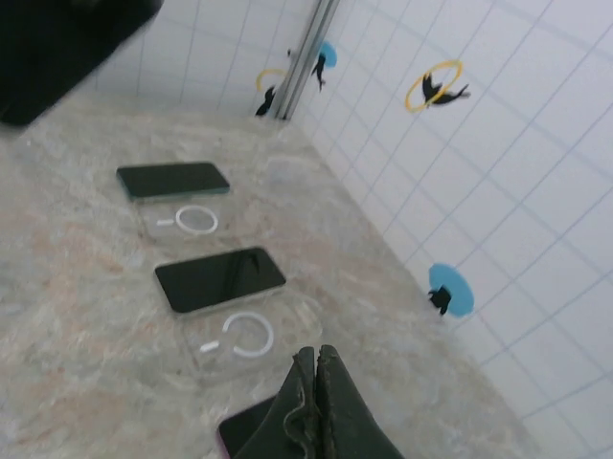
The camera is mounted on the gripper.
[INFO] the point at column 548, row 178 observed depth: 45 cm
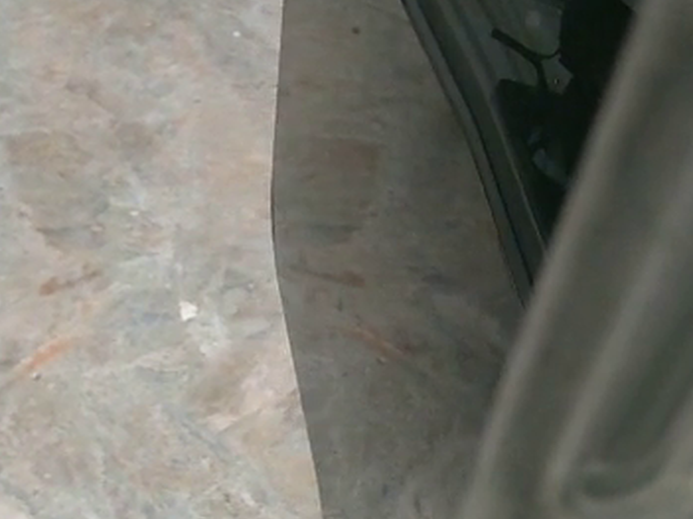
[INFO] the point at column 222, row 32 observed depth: 55 cm
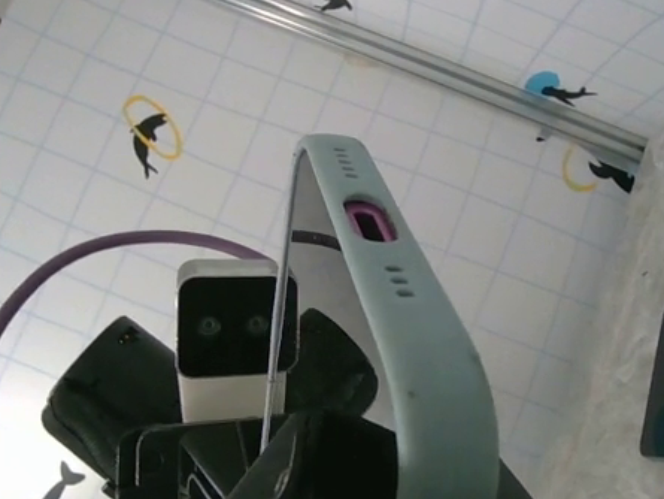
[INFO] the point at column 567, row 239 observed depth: 83 cm
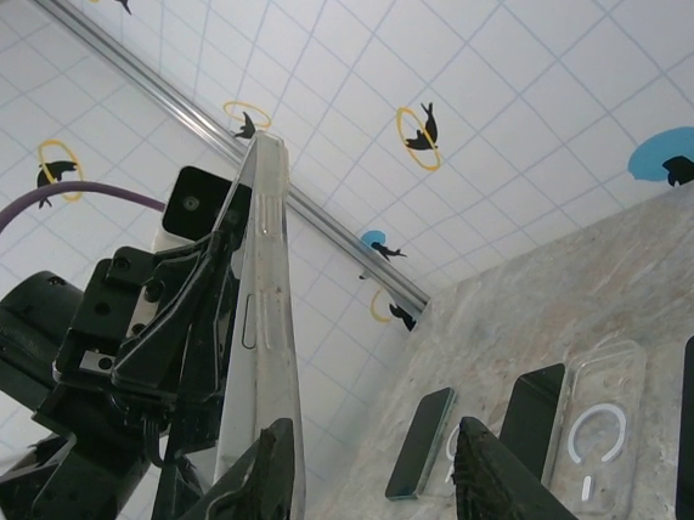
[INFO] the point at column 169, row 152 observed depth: 91 cm
